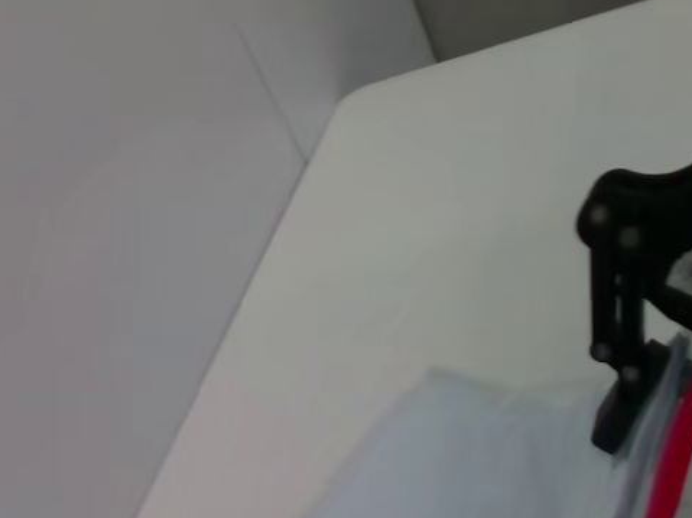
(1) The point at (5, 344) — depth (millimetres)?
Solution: 406mm
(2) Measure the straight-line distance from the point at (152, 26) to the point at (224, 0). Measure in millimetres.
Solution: 77mm
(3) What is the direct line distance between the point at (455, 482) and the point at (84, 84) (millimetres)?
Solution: 272mm
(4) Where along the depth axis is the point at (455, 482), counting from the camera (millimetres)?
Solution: 364mm
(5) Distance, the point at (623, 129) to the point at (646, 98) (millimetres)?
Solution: 26mm
